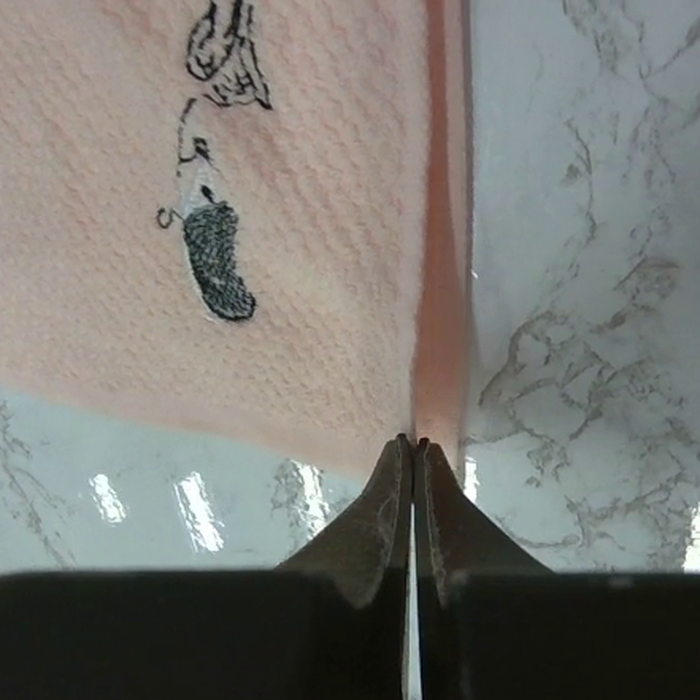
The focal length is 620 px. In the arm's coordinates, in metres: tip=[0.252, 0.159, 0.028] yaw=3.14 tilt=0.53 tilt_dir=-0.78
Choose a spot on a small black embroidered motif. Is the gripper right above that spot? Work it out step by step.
Small black embroidered motif: at (211, 226)
Spot straight below the gripper: (441, 416)
Offset right in the image ~ -0.061 m
Offset up in the image ~ 0.047 m
Image right, in the arm's axes = (cos(yaw), sin(yaw)) = (cos(3.14), sin(3.14)) = (-1.000, 0.002)
Image up, in the arm's axes = (-sin(yaw), cos(yaw)) = (-0.002, -1.000)
Move = offset right * image right + offset up * image up = -0.061 * (-1.000, 0.002) + 0.047 * (-0.002, -1.000) = (0.061, -0.047) m
Target = tip + move = (0.252, 0.159) + (0.061, -0.047) = (0.313, 0.112) m
Length of the move = sqrt(0.061**2 + (-0.047)**2) = 0.077 m
Lined up (within 0.02 m)? 0.077 >= 0.02, so no
